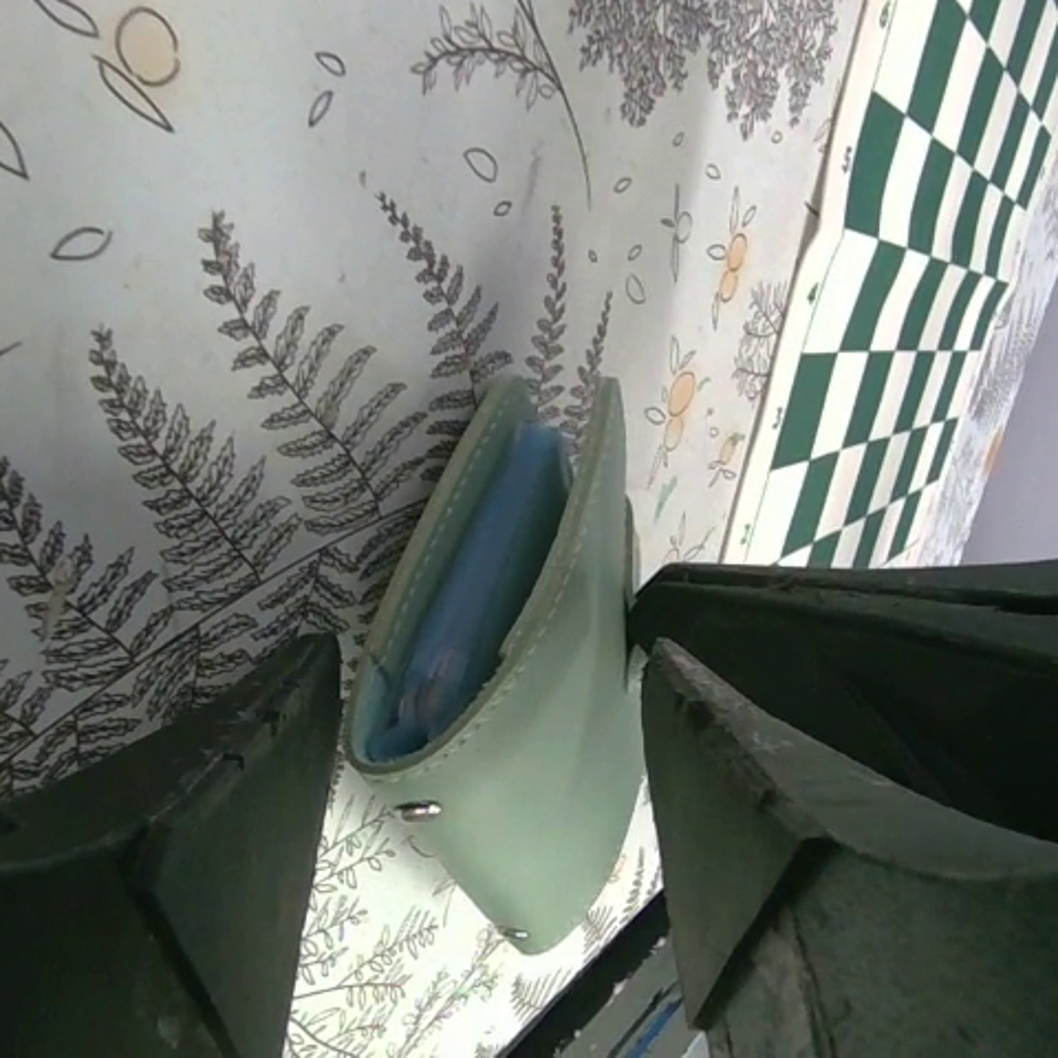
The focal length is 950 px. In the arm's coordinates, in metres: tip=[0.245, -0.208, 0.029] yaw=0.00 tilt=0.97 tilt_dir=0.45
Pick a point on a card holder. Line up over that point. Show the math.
Card holder: at (554, 717)
Where the gripper would land: (482, 658)
Gap right in the picture ≈ 0.010 m
Gap up in the picture ≈ -0.014 m
Picture right, in the arm's axes = (cos(yaw), sin(yaw)) = (cos(0.00), sin(0.00)) = (1.000, 0.000)
Picture up, in the arm's axes = (-sin(yaw), cos(yaw)) = (0.000, 1.000)
Move = gap right × picture right + gap up × picture up = 0.010 × (1.000, 0.000) + (-0.014) × (0.000, 1.000) = (0.010, -0.014) m
Target = tip + move = (0.245, -0.208) + (0.010, -0.014) = (0.255, -0.222) m
Distance to move = √(0.010² + (-0.014)²) = 0.017 m
Lined up before the move (within 0.02 m)? 0.017 < 0.02, so yes
